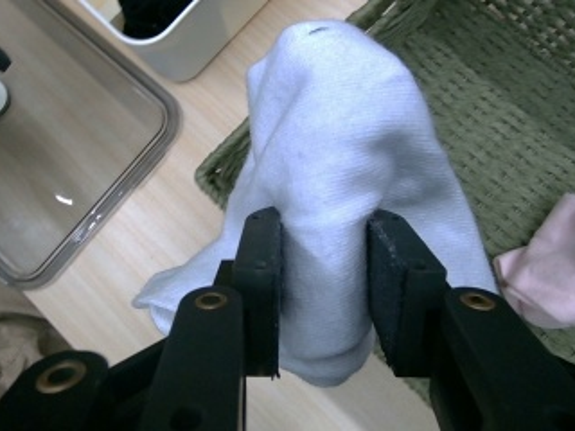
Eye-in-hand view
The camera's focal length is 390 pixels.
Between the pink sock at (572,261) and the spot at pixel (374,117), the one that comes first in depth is the spot at pixel (374,117).
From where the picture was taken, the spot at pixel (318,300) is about 3.7 inches away.
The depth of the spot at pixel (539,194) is 11.8 inches.
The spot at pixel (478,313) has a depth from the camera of 2.6 inches.
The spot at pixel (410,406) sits 11.7 inches from the camera.
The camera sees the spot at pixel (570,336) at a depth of 11.3 inches.
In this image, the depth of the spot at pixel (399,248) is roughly 3.2 inches.
